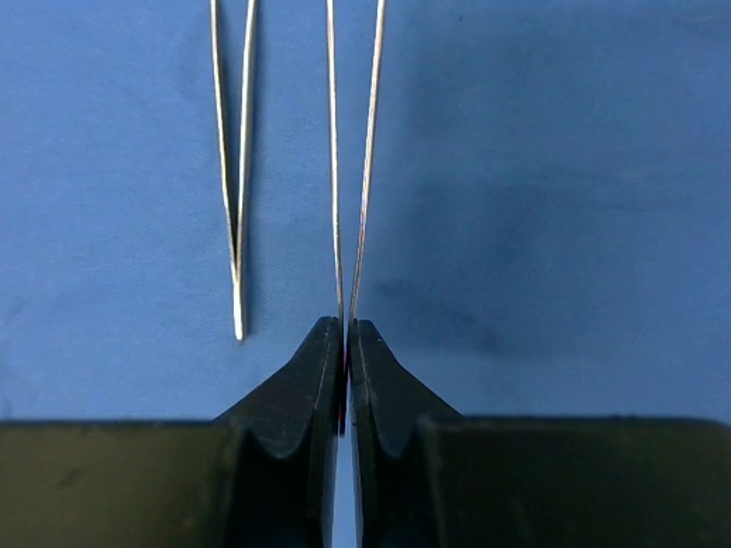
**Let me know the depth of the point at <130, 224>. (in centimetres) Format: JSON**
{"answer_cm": 16.8}

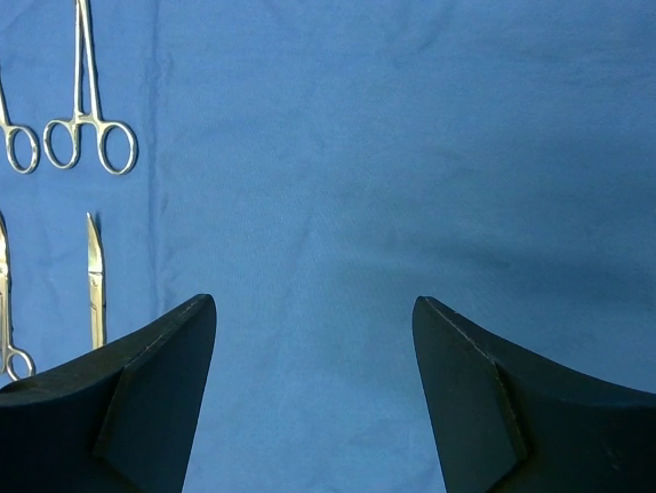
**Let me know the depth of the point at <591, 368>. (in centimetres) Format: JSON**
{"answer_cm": 20.8}

